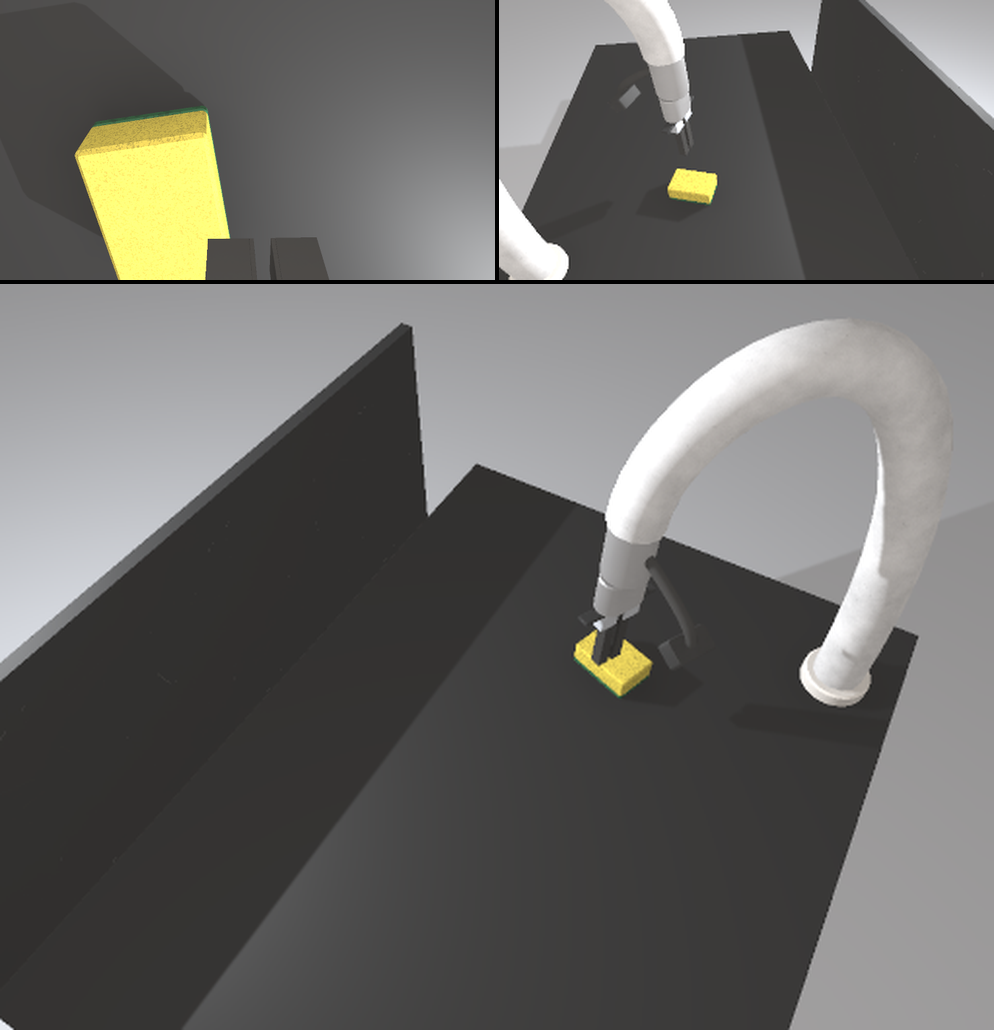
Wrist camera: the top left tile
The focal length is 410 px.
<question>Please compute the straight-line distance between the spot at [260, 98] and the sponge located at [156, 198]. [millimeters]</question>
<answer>72 millimeters</answer>
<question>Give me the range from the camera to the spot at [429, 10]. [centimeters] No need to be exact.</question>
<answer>20 centimeters</answer>
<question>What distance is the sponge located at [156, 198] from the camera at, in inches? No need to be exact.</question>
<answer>7 inches</answer>
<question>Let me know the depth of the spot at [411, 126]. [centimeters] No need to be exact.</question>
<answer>22 centimeters</answer>
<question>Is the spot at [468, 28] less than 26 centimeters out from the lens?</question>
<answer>yep</answer>
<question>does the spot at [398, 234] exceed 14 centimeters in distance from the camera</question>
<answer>yep</answer>
